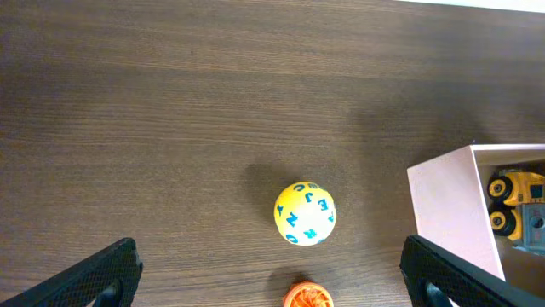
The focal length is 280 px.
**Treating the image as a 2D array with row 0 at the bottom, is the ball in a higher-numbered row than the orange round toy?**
Yes

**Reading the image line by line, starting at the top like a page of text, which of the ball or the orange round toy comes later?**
The orange round toy

